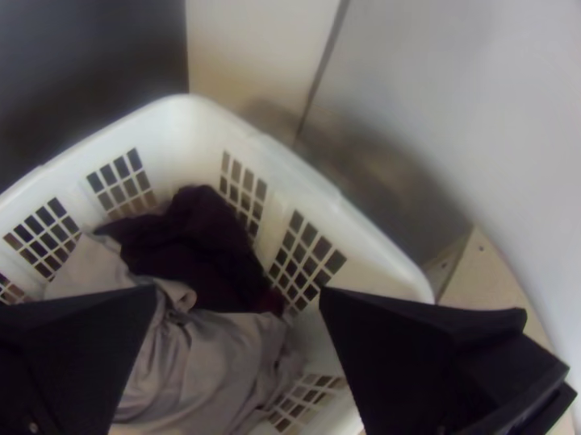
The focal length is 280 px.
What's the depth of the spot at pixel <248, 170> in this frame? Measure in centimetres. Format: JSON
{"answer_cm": 32.3}

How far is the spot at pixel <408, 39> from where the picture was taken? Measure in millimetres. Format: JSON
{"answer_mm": 345}

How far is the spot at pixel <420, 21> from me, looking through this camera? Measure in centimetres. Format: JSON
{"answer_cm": 31.1}

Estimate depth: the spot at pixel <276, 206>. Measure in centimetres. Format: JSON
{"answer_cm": 32.4}

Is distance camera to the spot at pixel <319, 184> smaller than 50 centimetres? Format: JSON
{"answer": true}

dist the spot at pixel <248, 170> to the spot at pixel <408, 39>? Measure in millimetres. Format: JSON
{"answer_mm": 333}

